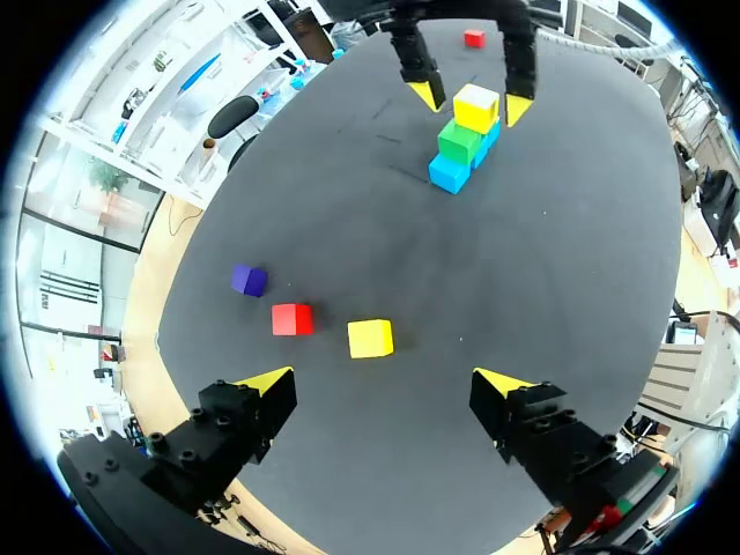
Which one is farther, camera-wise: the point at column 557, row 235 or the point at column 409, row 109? It's the point at column 409, row 109.
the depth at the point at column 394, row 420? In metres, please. Roughly 0.204 m from the viewpoint.
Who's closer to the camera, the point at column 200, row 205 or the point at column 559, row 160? The point at column 559, row 160 is closer to the camera.
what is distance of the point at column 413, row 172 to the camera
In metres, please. Approximately 0.241 m.
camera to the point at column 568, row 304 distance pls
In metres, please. Roughly 0.177 m from the viewpoint.
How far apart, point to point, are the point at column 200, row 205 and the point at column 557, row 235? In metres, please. I'd say 1.650 m.
